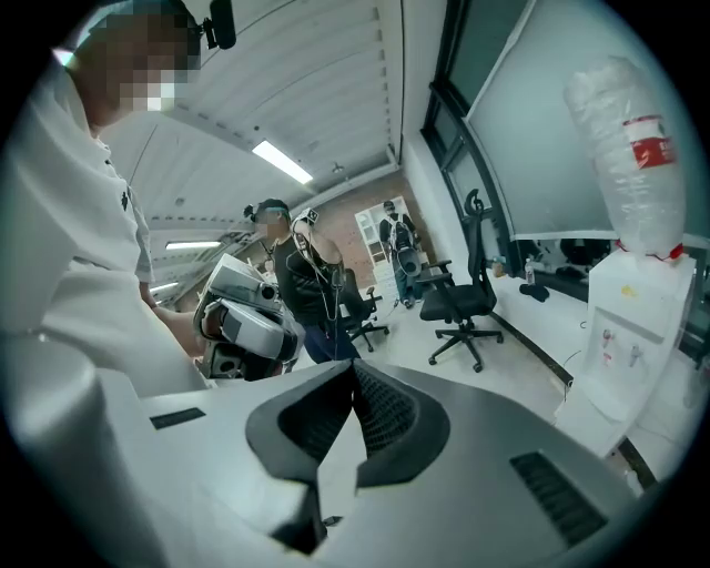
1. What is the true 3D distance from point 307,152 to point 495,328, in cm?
~335.1 cm
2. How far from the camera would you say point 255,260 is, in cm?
~421.7 cm
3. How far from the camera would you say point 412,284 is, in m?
~2.714 m
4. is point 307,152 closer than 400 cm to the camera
yes
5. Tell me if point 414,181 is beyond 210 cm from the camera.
yes
